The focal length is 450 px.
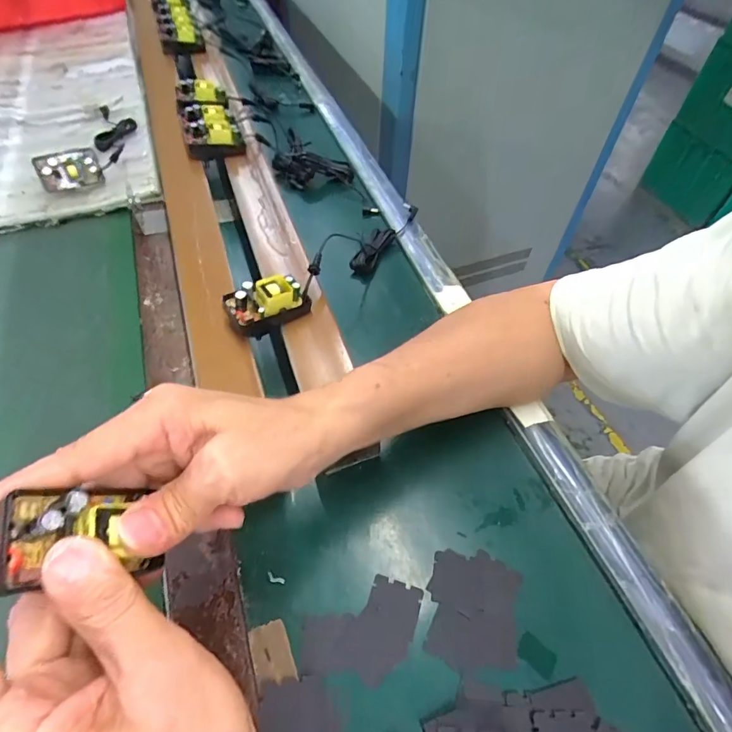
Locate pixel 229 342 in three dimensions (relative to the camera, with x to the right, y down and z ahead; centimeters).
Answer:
(-11.9, -2.0, 38.7)

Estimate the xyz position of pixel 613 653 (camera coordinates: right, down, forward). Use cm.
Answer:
(16.6, 19.2, 29.9)

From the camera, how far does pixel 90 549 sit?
0.187m

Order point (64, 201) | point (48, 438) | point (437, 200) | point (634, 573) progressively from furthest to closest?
point (437, 200) → point (64, 201) → point (48, 438) → point (634, 573)

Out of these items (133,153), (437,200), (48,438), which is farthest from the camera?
(437,200)

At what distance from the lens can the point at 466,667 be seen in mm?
294

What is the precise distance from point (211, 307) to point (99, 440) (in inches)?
8.66

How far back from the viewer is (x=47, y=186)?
0.566 metres

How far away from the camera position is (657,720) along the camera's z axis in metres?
0.278

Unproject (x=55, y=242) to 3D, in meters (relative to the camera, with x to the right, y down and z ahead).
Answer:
(-0.386, -0.154, 0.556)

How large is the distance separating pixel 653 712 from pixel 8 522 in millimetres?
376

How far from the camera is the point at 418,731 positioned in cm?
27.4

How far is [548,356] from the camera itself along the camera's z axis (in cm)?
37.6

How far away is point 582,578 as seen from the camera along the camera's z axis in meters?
0.330

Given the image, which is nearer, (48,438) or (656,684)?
(656,684)

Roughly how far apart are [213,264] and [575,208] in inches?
50.54

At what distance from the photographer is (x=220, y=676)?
0.178 metres

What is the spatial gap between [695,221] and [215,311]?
2.135 meters

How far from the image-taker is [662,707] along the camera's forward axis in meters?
0.281

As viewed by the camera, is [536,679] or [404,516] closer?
[536,679]

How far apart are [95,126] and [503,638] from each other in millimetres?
836

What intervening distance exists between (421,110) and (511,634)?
39.65 inches
